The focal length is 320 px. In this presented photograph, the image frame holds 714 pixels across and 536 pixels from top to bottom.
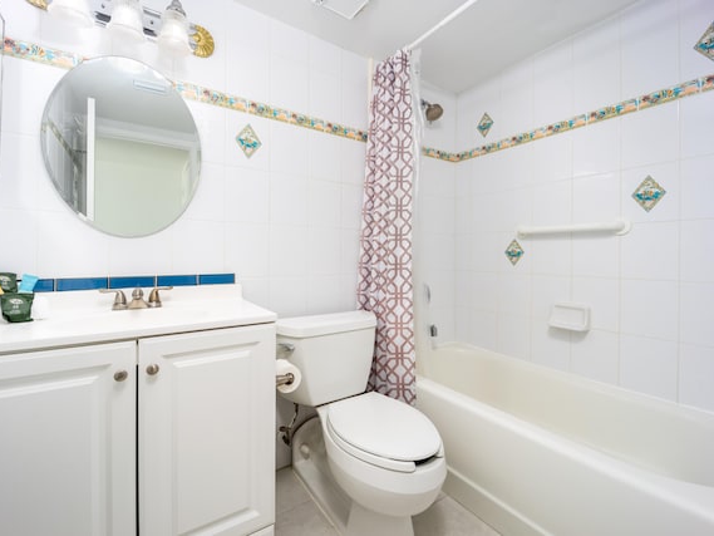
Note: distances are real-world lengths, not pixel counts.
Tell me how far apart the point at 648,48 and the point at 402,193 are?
118 cm

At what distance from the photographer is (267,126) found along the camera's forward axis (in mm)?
1472

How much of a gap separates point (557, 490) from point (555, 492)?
14 mm

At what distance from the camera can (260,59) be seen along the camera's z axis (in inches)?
57.1

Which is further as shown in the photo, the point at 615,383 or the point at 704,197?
the point at 615,383

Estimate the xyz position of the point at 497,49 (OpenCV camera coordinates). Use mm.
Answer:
(744, -1160, 1688)

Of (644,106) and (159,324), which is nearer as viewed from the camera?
(159,324)

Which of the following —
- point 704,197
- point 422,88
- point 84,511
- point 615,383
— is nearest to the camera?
point 84,511

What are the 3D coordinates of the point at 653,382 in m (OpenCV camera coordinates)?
(1.25, 0.48, 1.36)

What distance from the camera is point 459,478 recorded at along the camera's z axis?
136 cm

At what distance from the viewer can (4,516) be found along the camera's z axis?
700 millimetres

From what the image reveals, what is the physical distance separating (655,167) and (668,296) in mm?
541

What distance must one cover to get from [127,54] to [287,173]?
72 centimetres

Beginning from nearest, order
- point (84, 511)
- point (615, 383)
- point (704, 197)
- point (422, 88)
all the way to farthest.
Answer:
point (84, 511) → point (704, 197) → point (615, 383) → point (422, 88)

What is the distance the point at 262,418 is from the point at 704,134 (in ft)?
6.30

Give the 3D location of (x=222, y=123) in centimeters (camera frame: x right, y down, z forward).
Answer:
(-58, -62, 136)

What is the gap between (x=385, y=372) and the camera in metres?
1.51

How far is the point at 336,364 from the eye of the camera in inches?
53.1

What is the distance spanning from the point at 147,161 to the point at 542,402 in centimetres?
214

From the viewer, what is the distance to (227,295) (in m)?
1.36

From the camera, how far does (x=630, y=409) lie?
1.37 m

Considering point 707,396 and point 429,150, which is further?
point 429,150

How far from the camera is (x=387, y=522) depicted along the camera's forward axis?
1.11 metres
